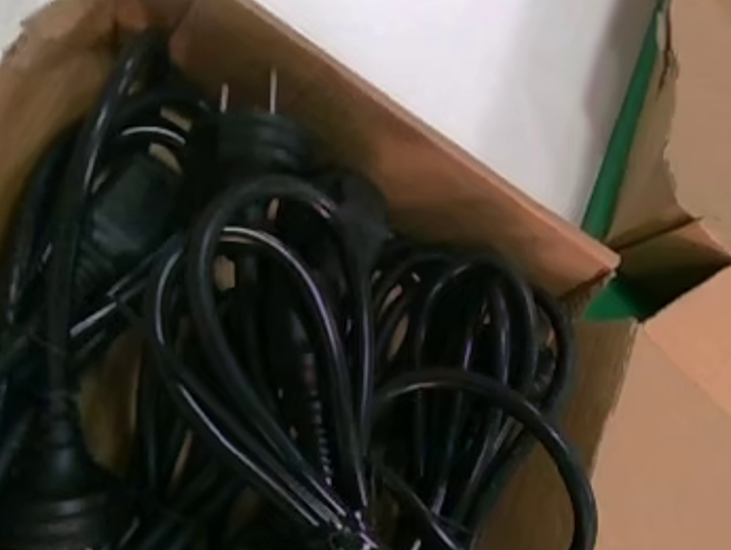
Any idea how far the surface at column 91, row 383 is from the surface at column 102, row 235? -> 4.5 cm.
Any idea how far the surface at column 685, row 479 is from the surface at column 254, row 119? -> 21.6 cm.
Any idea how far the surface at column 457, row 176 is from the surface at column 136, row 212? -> 10.5 cm.
